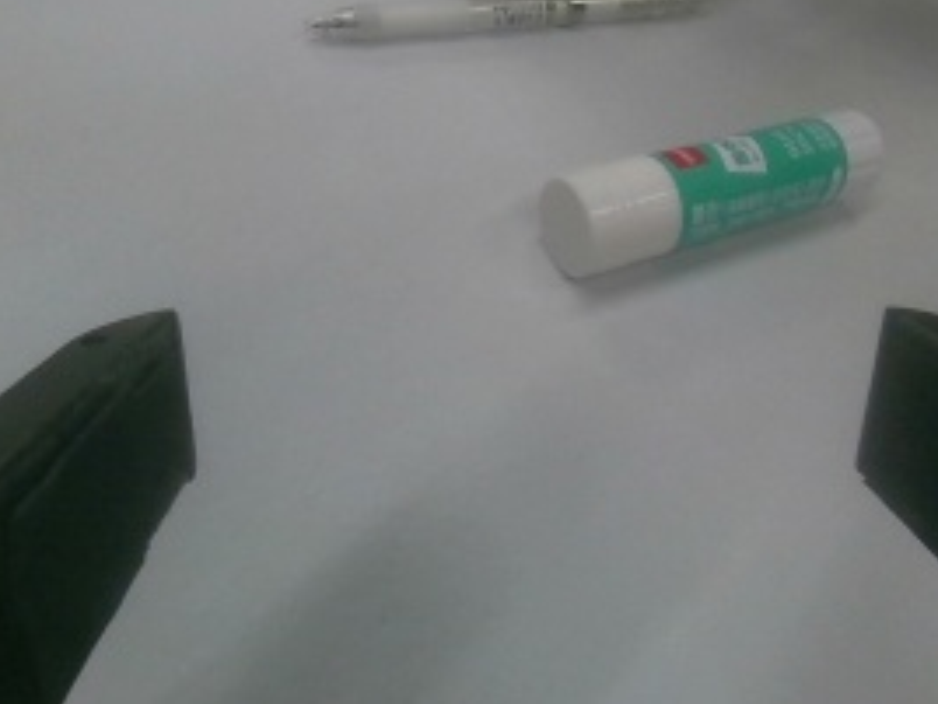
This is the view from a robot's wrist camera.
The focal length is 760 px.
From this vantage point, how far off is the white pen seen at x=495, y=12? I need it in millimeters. The white pen seen at x=495, y=12 sits about 257 mm away.
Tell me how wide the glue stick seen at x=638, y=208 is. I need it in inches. Just about 0.9 in.
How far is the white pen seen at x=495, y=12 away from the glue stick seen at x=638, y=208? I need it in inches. Best guess: 4.4 in.
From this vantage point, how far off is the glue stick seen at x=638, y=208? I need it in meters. It's roughly 0.180 m from the lens.
